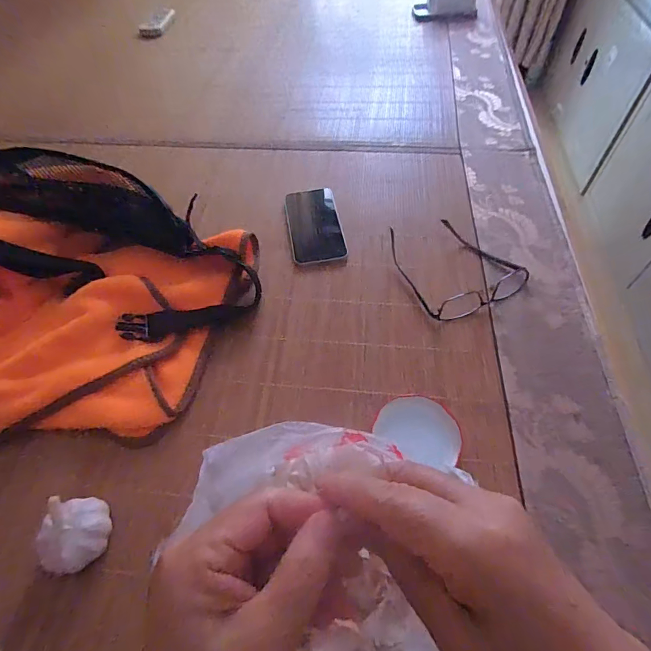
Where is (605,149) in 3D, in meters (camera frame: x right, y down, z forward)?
(0.834, -0.524, 1.201)

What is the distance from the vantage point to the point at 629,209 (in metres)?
1.09

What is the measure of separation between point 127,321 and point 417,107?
0.64m

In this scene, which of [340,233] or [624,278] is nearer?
[340,233]

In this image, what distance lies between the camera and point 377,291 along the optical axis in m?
0.49

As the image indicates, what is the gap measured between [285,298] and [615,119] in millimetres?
1241

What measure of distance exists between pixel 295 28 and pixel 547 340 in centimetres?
104.5

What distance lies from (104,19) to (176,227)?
3.160ft

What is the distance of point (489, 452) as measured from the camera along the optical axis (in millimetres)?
378

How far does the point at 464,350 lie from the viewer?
0.44 metres

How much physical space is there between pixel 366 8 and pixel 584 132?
2.619 ft

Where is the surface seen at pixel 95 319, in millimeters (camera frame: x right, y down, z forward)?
(-245, -6, 430)

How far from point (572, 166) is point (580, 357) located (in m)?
1.21

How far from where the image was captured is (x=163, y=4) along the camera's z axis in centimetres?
105.0

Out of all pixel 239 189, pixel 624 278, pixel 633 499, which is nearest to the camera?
pixel 633 499

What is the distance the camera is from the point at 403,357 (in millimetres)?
440

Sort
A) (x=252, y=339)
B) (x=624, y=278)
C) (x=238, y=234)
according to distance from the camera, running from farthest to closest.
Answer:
1. (x=624, y=278)
2. (x=238, y=234)
3. (x=252, y=339)

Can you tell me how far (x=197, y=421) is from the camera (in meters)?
0.40

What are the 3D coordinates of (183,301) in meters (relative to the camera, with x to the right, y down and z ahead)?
(-0.165, -0.028, 0.470)

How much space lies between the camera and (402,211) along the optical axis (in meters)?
0.59

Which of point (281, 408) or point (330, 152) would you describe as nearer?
point (281, 408)

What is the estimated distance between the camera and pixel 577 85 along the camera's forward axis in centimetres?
137.3

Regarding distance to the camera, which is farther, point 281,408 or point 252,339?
point 252,339
